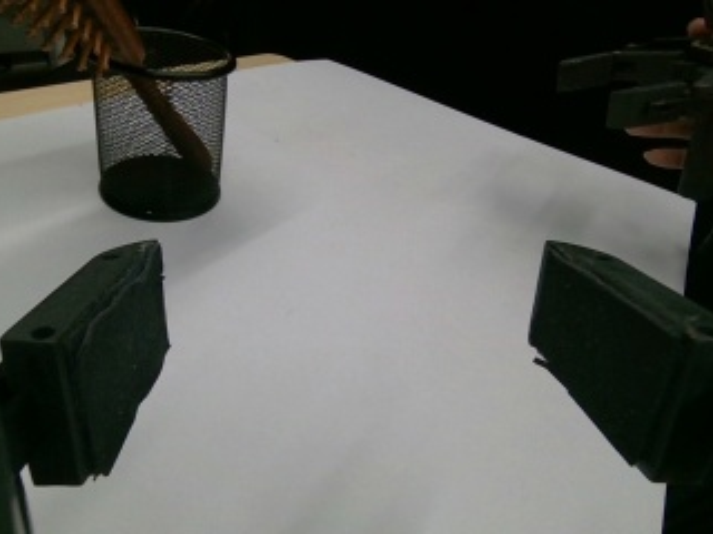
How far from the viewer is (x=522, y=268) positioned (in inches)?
14.56

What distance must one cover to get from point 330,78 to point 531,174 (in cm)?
29.2

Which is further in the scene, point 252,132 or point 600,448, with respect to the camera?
point 252,132

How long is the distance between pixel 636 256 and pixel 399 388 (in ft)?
0.959

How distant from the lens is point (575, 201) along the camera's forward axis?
0.496 meters

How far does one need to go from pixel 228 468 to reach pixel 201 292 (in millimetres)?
107

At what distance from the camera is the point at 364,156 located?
46.4 centimetres

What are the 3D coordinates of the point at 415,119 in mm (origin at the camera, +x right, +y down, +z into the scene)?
(70, -178, 586)

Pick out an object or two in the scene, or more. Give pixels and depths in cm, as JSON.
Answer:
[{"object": "cup", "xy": [159, 123], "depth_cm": 26.7}]

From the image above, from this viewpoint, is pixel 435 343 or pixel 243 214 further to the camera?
pixel 243 214

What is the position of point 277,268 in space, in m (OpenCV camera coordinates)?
(-0.050, 0.001, 0.299)

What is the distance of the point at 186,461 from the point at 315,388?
0.069 meters

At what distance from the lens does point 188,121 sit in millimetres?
274

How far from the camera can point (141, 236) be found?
0.291m

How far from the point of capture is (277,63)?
694mm

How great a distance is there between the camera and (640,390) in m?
0.080

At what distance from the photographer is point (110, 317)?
75mm

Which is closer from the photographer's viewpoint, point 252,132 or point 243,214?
point 243,214
